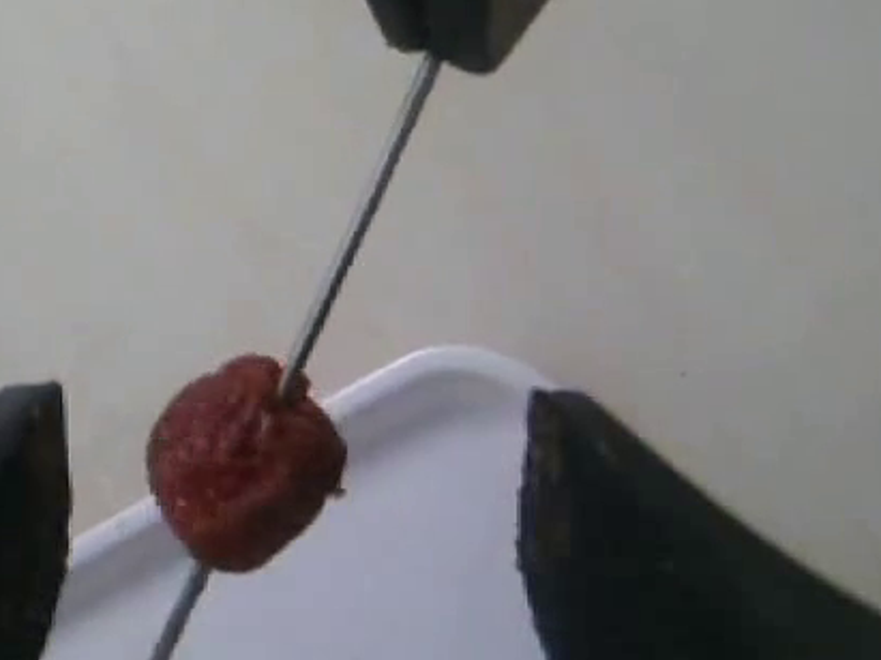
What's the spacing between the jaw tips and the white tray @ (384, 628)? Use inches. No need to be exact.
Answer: Approximately 7in.
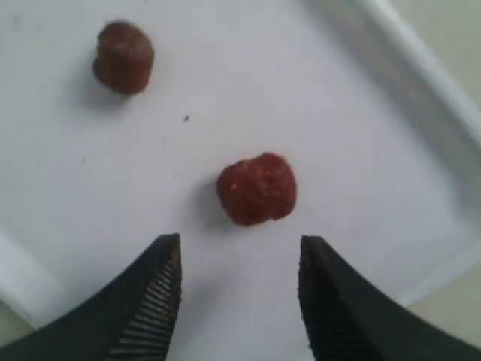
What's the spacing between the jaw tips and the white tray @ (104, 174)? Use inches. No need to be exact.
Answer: Approximately 3in.
